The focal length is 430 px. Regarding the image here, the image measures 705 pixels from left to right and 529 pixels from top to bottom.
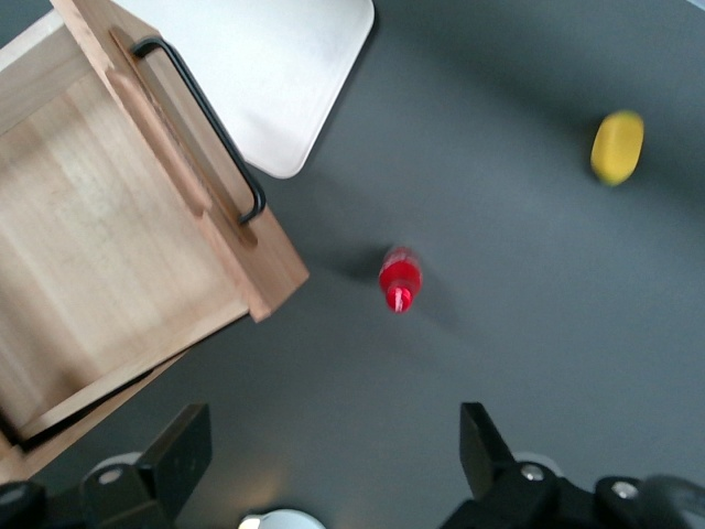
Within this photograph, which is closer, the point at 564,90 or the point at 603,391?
the point at 564,90

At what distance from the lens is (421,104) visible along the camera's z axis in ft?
1.87

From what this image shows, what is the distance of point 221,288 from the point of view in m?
0.43

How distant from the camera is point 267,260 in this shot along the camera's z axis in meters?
0.38

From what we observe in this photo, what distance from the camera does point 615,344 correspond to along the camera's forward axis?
616 millimetres

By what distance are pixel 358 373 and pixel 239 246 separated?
1.287ft

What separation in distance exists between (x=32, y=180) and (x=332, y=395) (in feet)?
1.61

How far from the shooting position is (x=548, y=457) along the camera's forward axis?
67.0 cm

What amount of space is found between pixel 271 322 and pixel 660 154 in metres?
0.59

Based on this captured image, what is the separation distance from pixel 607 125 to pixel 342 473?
66.0 centimetres

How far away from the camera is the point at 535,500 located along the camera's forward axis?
0.09 m

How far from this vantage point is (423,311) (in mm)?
638

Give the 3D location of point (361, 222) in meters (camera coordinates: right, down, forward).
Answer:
(0.006, -0.062, 0.617)

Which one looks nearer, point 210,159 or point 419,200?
point 210,159

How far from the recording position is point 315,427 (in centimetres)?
70.5

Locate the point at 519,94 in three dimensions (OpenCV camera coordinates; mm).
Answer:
(212, -224, 554)

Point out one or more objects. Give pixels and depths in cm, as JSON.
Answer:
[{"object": "drawer", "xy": [111, 254], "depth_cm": 44.0}]

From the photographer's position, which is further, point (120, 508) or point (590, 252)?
point (590, 252)
